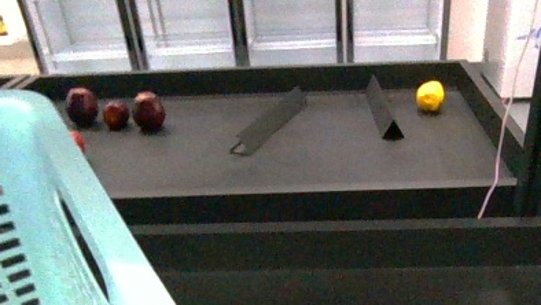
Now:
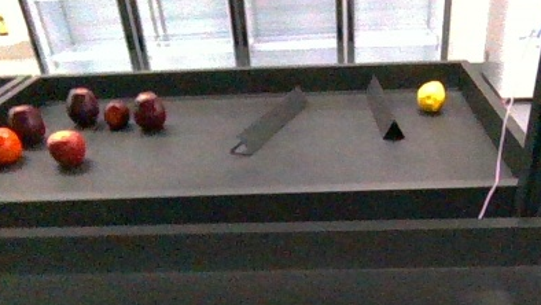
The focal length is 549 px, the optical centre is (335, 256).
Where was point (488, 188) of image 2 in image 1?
[487, 188]
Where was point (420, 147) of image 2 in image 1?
[420, 147]
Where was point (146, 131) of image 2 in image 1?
[145, 131]
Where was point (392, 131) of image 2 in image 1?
[391, 130]
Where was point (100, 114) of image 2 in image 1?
[99, 114]
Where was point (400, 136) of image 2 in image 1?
[399, 136]
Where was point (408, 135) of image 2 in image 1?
[407, 134]
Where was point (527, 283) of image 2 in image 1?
[527, 283]
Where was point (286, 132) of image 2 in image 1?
[285, 132]
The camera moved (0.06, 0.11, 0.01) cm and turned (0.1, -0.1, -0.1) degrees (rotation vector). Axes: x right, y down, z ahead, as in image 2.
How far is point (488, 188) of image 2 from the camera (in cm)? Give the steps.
In image 1: (487, 188)
Lens distortion: small
Without the rotation = (487, 188) rotated by (-0.1, 0.1, 0.1) degrees = (488, 189)
Parallax in y = 189 − 188 = 1 px, too small to triangulate
Depth by eye ≈ 88.1 cm
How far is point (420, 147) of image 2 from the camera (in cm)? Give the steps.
In image 1: (420, 147)
Lens distortion: small
Without the rotation = (420, 147) rotated by (-0.1, 0.1, 0.1) degrees = (421, 148)
Parallax in x = 421 − 420 = 1 px, too small to triangulate
Depth by eye ≈ 118.4 cm
